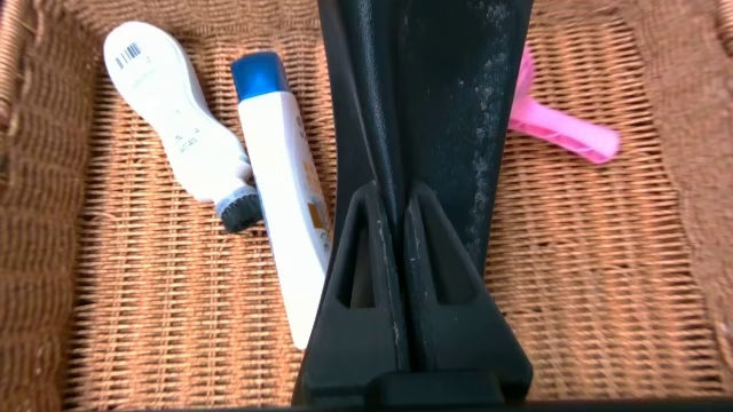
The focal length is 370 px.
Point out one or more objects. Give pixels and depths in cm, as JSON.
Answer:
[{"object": "blue cap", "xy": [261, 76], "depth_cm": 20.7}]

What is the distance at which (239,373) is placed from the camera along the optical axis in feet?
0.700

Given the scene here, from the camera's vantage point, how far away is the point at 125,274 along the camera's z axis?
22.8cm

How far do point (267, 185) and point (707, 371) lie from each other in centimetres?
26.9

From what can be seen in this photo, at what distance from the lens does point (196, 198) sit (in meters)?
0.219

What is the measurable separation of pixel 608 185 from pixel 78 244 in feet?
1.119

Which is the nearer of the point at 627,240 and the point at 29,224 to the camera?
the point at 29,224

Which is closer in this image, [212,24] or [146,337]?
[146,337]

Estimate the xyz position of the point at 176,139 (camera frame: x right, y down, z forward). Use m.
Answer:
(-0.105, -0.038, 0.213)

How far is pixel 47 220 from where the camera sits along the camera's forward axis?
0.212m

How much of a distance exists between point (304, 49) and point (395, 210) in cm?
19.6

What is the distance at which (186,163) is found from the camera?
211 millimetres

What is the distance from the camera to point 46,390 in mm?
202

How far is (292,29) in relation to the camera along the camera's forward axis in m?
0.257

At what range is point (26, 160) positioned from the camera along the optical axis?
0.204m

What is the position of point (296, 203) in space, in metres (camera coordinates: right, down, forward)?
(-0.033, -0.001, 0.197)

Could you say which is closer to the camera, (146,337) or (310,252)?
(310,252)

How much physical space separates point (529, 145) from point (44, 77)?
0.996 feet
